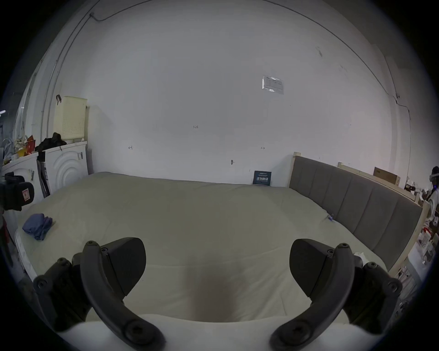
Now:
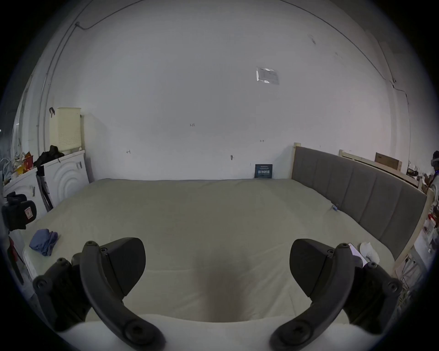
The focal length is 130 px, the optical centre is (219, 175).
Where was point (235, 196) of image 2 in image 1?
[232, 200]
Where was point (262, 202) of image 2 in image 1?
[258, 208]
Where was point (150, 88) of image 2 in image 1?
[157, 87]
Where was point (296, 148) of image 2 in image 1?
[296, 157]
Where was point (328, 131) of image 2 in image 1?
[328, 143]
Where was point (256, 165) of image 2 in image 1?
[256, 172]
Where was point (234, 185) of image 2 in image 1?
[232, 189]
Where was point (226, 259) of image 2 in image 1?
[219, 259]
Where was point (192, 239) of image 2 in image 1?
[187, 238]
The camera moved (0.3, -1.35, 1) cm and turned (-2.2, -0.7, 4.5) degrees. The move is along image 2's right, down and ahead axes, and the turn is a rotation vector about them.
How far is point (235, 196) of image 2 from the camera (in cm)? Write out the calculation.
Match in image 1: (232, 200)
Lens distortion: small
With the camera's turn undone = (232, 200) rotated by (2.2, 0.7, -4.5) degrees = (235, 194)
Shift in y = 194 - 196 = -2 px, too small to triangulate
Depth by eye ≈ 78.7 cm
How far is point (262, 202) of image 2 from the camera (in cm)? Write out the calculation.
Match in image 1: (258, 208)
Lens distortion: small
With the camera's turn undone = (258, 208) rotated by (2.2, 0.7, -4.5) degrees = (262, 200)
Shift in y = 200 - 202 = -2 px, too small to triangulate
Depth by eye ≈ 70.2 cm
